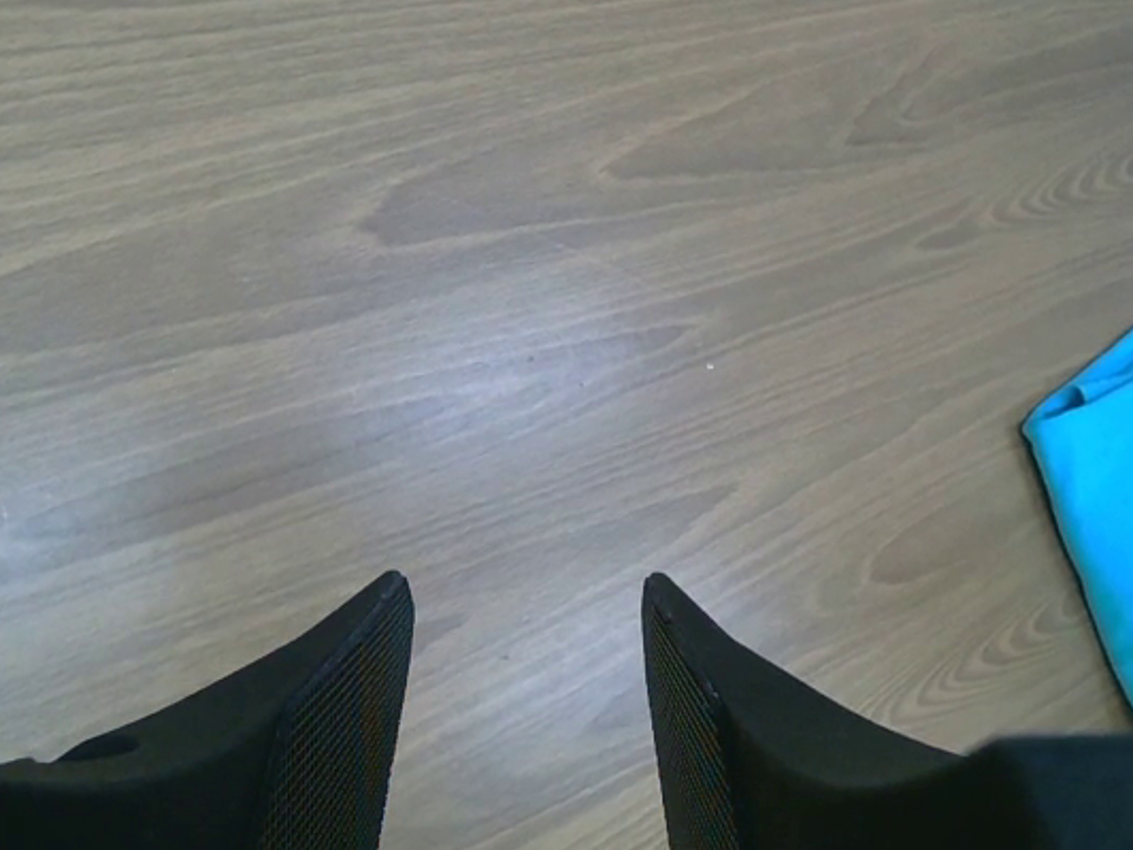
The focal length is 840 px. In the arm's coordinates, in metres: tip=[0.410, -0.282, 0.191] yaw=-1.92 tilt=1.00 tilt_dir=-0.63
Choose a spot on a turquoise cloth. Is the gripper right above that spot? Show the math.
Turquoise cloth: pixel (1131, 442)
Going straight down, the gripper lands at: (356, 567)
Offset right in the image ≈ 0.400 m
Offset up in the image ≈ 0.062 m
Image right, in the arm's axes = (cos(yaw), sin(yaw)) = (cos(-1.92), sin(-1.92)) = (-0.342, -0.940)
Image up, in the arm's axes = (-sin(yaw), cos(yaw)) = (0.940, -0.342)
Move = offset right × image right + offset up × image up = 0.400 × (-0.342, -0.940) + 0.062 × (0.940, -0.342) = (-0.079, -0.397) m
Target = tip + move = (0.410, -0.282) + (-0.079, -0.397) = (0.331, -0.679) m
Length of the move = √((-0.079)² + (-0.397)²) = 0.405 m
Lined up (within 0.02 m)? 0.405 ≥ 0.02, so no
